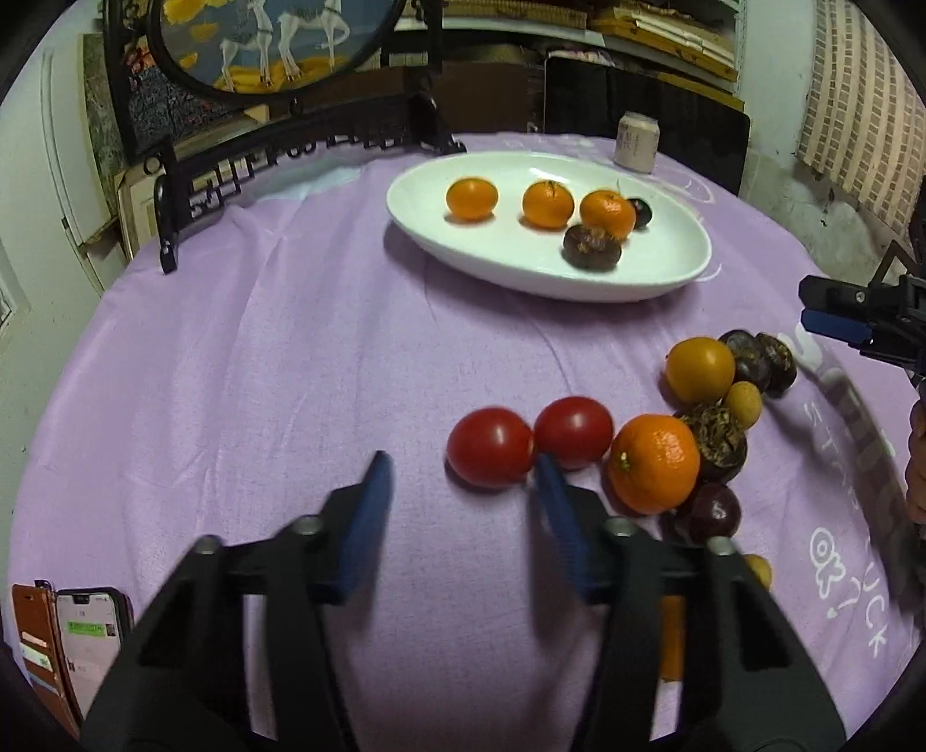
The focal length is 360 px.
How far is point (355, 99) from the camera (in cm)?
33.9
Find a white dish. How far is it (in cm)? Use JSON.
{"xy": [535, 257], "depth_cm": 22.8}
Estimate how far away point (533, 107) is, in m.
0.907
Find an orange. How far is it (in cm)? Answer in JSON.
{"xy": [654, 463], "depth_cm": 10.5}
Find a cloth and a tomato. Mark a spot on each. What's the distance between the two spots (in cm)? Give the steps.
Cloth: at (236, 387), depth ≈ 16.0 cm
Tomato: at (490, 448), depth ≈ 11.6 cm
Offset in the image plane ≈ 13.0 cm
Depth offset = 16.0 - 11.6 = 4.4 cm
Straight-line distance = sqrt(offset in the image plane^2 + depth offset^2) = sqrt(13.0^2 + 4.4^2) = 13.7 cm
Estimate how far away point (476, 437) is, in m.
0.119
